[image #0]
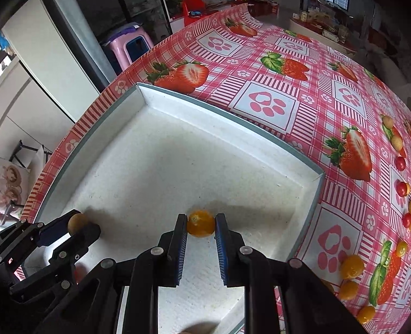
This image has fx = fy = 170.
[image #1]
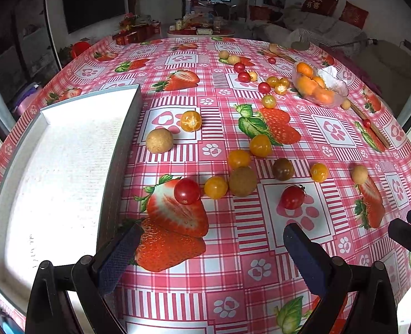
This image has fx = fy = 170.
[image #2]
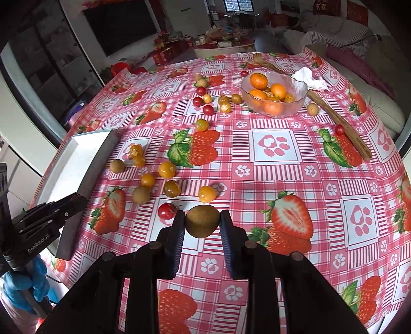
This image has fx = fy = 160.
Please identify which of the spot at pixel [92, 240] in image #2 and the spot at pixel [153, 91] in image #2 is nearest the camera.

Of the two, the spot at pixel [92, 240] in image #2 and the spot at pixel [153, 91] in image #2, the one nearest the camera is the spot at pixel [92, 240] in image #2.

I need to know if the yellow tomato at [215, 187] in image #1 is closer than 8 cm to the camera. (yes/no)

No.

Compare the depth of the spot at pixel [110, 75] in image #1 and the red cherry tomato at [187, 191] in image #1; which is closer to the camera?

Of the two, the spot at pixel [110, 75] in image #1 and the red cherry tomato at [187, 191] in image #1, the one nearest the camera is the red cherry tomato at [187, 191] in image #1.

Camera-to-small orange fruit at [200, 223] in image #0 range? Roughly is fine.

The camera is separated from the small orange fruit at [200, 223] in image #0 by 11 cm.

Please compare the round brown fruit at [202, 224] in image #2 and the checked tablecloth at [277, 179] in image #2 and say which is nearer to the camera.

Of the round brown fruit at [202, 224] in image #2 and the checked tablecloth at [277, 179] in image #2, nearest the camera position is the round brown fruit.

